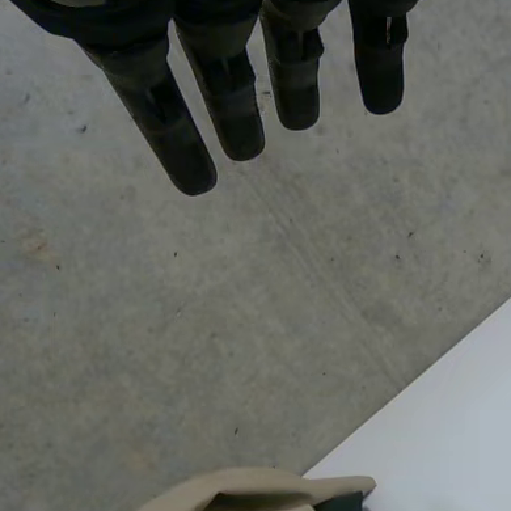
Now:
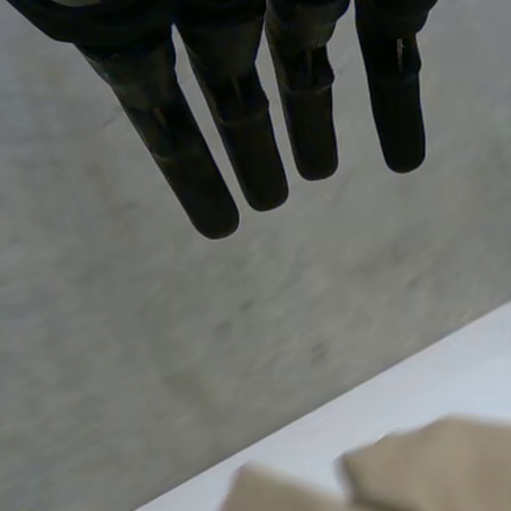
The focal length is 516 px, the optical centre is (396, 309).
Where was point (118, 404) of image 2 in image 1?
[334, 339]
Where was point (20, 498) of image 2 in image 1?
[289, 421]
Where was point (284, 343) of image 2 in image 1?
[451, 260]
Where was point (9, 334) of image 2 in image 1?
[246, 302]
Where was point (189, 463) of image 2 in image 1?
[399, 376]
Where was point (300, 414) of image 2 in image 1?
[480, 319]
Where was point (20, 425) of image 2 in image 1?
[273, 368]
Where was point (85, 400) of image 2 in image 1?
[310, 341]
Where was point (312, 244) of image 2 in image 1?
[453, 163]
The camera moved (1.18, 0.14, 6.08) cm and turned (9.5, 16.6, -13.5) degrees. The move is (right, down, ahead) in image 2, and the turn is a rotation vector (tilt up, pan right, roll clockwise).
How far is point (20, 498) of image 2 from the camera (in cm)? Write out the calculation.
Match in image 1: (289, 421)
Lens distortion: too large to triangulate
Estimated depth ≈ 50.3 cm
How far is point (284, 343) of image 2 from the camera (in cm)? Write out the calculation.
Match in image 1: (451, 260)
Lens distortion: small
Corrected for the turn = (451, 260) rotated by (-9.5, -16.6, 13.5) degrees = (301, 342)
Parallax in x = 301 - 284 = 17 px
Pixels from centre = 301 - 396 = -95 px
Depth = (focal length * move right - pixels from centre * move ahead) / parallax = (516 * 1.18 - (-95) * 6.08) / 17 = (608.88 - (-577.6)) / 17 = 1186.48 / 17 = 69.8 cm
